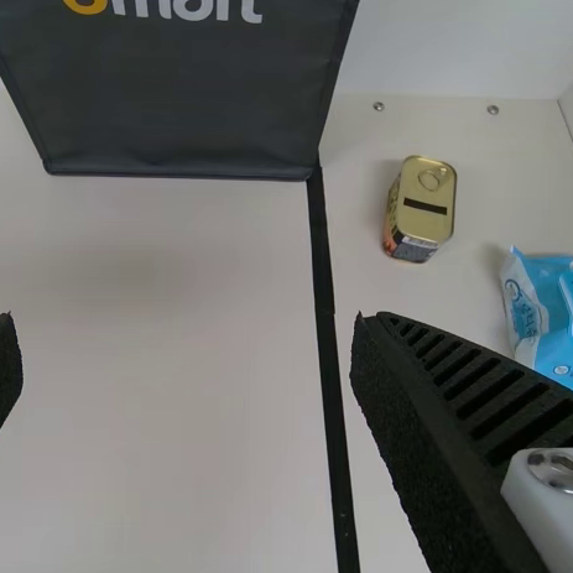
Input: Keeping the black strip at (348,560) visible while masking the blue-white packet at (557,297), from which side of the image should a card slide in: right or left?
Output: Right.
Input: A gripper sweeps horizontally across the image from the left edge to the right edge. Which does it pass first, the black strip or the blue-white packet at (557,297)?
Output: The black strip.
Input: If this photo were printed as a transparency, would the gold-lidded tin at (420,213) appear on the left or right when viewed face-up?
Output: Right.
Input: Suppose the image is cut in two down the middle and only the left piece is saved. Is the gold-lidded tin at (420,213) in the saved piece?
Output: No.
